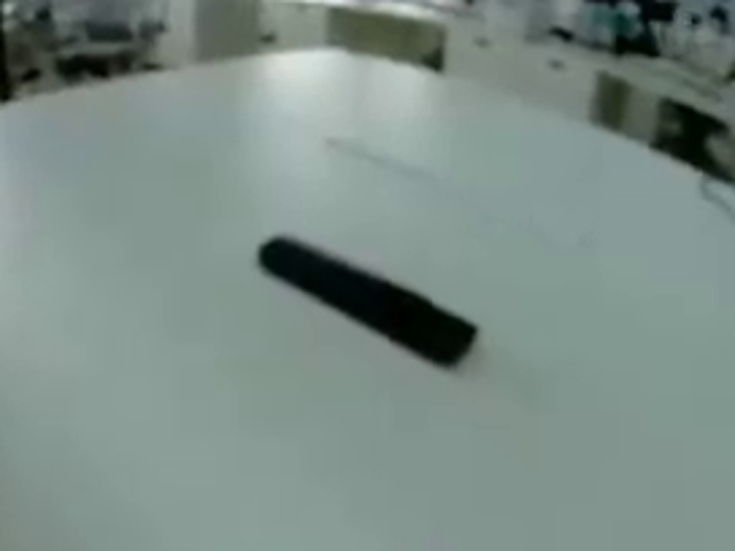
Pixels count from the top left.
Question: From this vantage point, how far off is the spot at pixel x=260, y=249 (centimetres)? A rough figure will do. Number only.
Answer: 39

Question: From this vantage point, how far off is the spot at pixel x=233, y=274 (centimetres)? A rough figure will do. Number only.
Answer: 37

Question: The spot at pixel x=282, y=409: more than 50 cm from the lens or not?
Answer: no

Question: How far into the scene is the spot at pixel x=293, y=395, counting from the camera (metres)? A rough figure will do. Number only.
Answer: 0.28

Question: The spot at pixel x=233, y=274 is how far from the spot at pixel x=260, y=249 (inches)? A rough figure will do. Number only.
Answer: 1

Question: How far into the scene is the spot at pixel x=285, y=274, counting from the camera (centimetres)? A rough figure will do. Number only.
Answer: 37

